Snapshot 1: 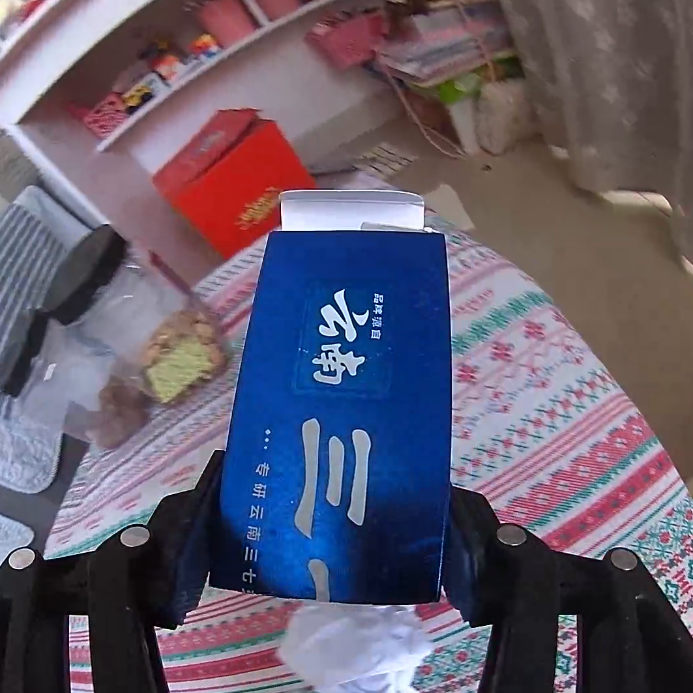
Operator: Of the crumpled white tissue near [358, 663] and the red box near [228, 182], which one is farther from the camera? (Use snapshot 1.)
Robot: red box
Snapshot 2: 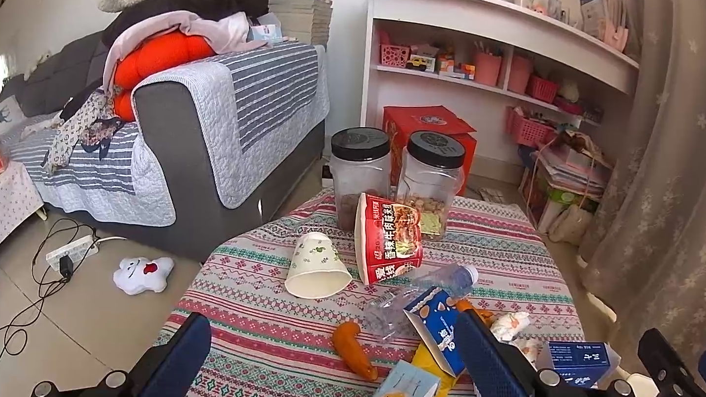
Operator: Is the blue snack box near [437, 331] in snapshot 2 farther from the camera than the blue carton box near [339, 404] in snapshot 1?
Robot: yes
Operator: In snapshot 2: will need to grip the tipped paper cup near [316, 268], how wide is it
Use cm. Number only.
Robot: 8.7
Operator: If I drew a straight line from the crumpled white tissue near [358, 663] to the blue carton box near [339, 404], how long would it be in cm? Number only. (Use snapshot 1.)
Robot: 13.4
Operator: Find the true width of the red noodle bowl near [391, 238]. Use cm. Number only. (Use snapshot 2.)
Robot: 9.3
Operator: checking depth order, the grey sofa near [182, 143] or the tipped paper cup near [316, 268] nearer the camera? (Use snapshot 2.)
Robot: tipped paper cup
